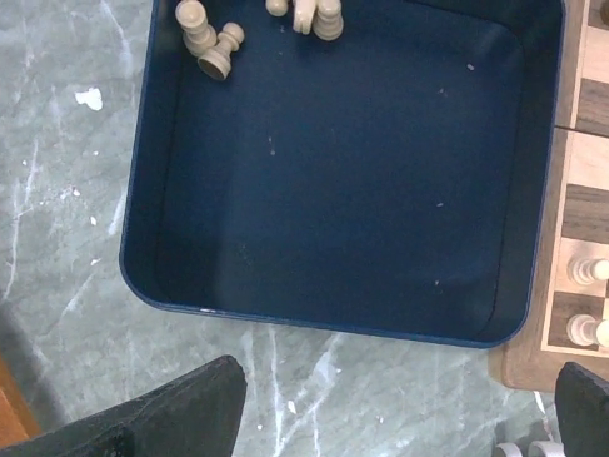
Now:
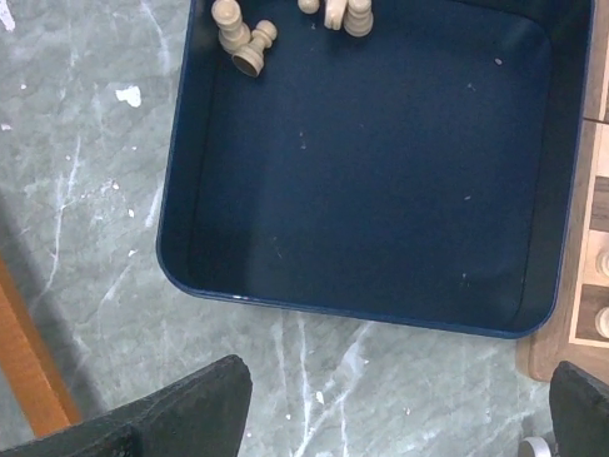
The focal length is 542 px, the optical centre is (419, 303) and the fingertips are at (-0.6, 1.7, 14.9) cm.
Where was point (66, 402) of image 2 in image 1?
[26, 418]
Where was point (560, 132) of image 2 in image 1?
[532, 139]
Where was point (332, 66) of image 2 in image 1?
[301, 71]
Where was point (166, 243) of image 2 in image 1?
[130, 254]
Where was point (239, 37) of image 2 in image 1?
[204, 40]
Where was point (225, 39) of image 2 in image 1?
[190, 42]
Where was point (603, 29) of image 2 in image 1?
[574, 36]
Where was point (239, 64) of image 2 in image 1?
[205, 67]
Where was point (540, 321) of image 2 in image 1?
[513, 328]
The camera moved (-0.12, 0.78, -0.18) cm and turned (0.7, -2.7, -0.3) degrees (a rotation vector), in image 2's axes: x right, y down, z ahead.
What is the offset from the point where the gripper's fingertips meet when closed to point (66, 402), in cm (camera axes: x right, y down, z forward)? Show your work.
Match in image 1: (26, 418)
Lens distortion: small
With the camera's turn undone = (26, 418) rotated by (-0.7, 2.7, 0.3) degrees = (62, 419)
Disparity in y = 419 - 402 = 17 px
Pixels from centre = 419 - 303 = 116 px
Depth = (focal length × move down - pixels from centre × move ahead) / disparity = (542 × 0.78 - 116 × (-0.18)) / 17 = (422.76 - (-20.88)) / 17 = 443.64 / 17 = 26.1 cm
Right of the camera ≈ -17.2 cm
Down from the camera ≈ 4.8 cm
Offset = (right, down, depth) - fingertips = (-17.2, 4.8, 26.1) - (-0.6, 1.7, 14.9) = (-16.6, 3.1, 11.2) cm
Between the fingers? no
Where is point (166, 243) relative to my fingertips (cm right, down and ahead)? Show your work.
Match in image 1: (130, 254)
Lens distortion: small
With the camera's turn undone = (130, 254) rotated by (-0.7, 2.7, 0.3) degrees = (163, 260)
Disparity in y = 260 - 243 = 17 px
Pixels from centre = 260 - 303 = -43 px
Depth = (focal length × move down - pixels from centre × move ahead) / disparity = (542 × 0.78 - (-43) × (-0.18)) / 17 = (422.76 - 7.74) / 17 = 415.02 / 17 = 24.4 cm
Right of the camera = (x - centre x) × depth / focal length = (166 - 419) × 24.4 / 542 = -11.4 cm
Down from the camera = (y - centre y) × depth / focal length = (243 - 303) × 24.4 / 542 = -2.7 cm
Offset = (right, down, depth) - fingertips = (-11.4, -2.7, 24.4) - (-0.6, 1.7, 14.9) = (-10.8, -4.4, 9.5) cm
Between the fingers? no
